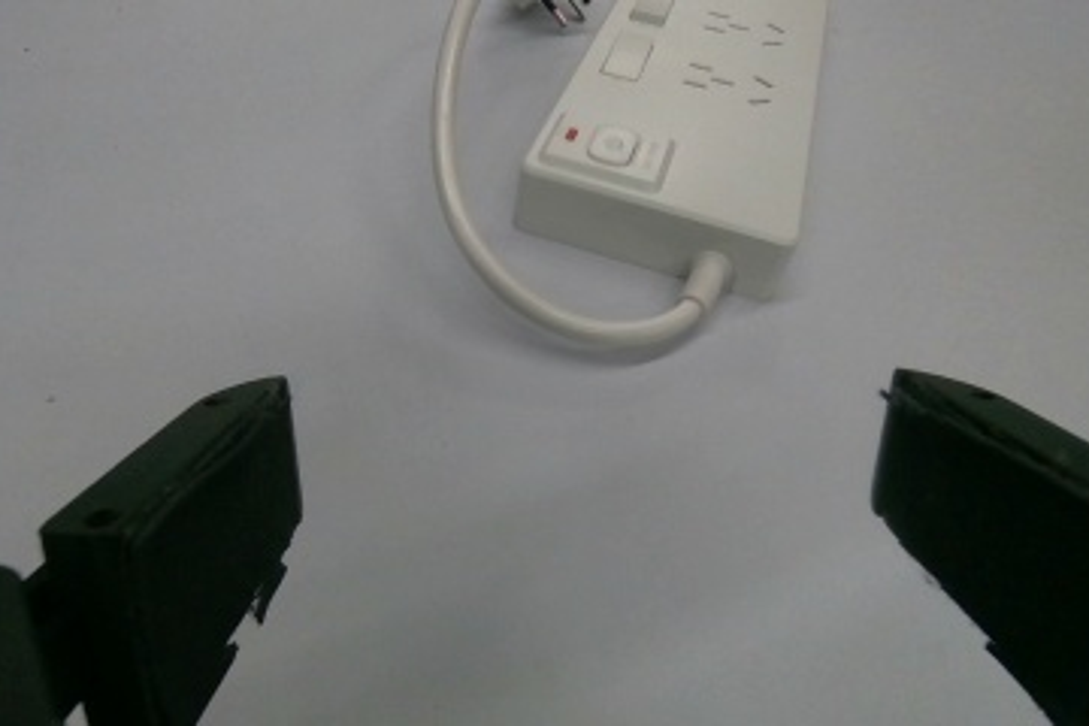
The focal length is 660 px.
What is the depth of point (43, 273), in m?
0.194
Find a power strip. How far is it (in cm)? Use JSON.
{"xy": [667, 158], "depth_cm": 20.4}
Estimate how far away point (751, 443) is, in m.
0.176
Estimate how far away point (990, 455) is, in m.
0.072
